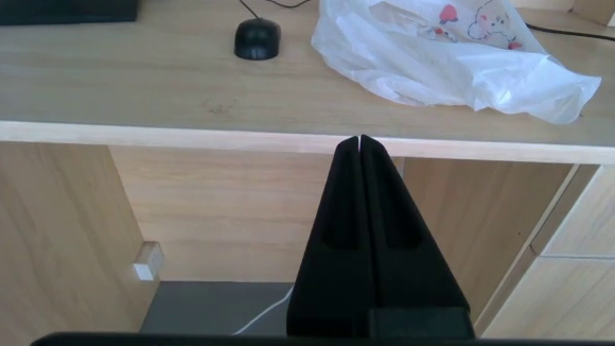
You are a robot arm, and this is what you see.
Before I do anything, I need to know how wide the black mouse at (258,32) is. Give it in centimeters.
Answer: Approx. 5 cm
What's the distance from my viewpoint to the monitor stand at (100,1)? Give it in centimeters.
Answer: Approx. 48 cm
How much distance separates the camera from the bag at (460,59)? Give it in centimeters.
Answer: Approx. 24 cm
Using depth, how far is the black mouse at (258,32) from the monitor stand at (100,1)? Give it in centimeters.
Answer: Approx. 27 cm
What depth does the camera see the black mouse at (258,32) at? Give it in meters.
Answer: Approx. 0.39 m
